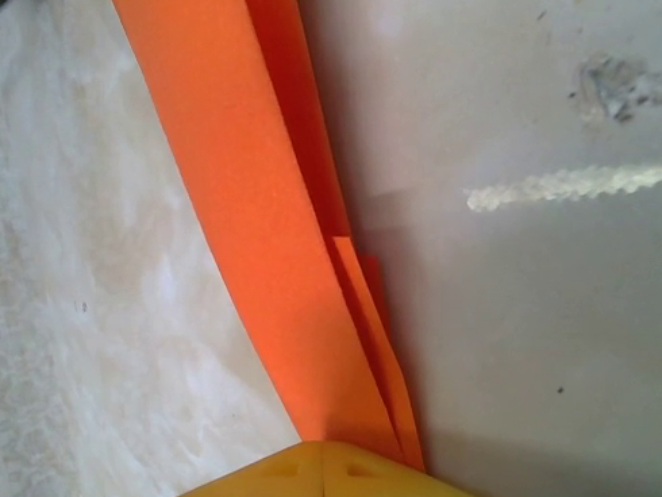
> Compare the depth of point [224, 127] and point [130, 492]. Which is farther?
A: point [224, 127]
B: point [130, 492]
B
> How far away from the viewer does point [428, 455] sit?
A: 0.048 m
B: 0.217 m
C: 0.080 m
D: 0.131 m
C
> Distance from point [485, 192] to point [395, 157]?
0.015 m
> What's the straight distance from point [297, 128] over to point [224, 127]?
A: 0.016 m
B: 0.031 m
A
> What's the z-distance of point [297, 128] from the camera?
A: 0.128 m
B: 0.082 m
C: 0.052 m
B
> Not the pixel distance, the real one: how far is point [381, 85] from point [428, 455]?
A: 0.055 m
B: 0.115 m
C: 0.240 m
A
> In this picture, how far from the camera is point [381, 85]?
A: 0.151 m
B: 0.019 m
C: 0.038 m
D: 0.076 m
D
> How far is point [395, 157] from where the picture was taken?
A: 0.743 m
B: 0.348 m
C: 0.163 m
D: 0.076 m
D
